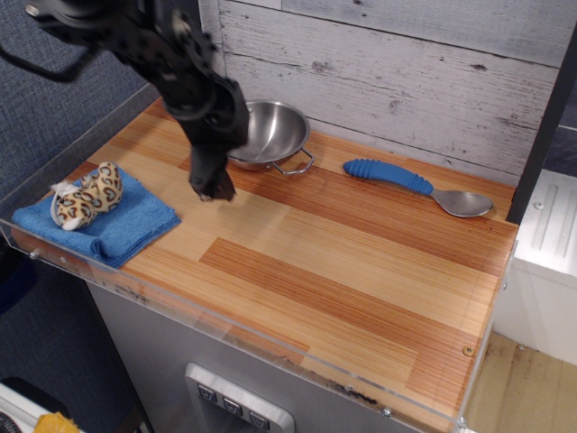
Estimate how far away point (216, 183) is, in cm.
43.0
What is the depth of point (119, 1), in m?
0.252
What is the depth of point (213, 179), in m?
0.430
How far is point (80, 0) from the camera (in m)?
0.248
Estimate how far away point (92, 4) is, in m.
0.251
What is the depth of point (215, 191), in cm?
44.4
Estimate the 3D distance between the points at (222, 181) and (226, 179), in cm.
1.2
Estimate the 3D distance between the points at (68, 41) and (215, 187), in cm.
16.8
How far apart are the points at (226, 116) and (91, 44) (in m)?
0.112
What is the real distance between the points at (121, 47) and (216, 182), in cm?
14.5
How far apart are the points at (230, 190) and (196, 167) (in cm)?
4.4
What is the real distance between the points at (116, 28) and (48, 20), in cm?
3.3
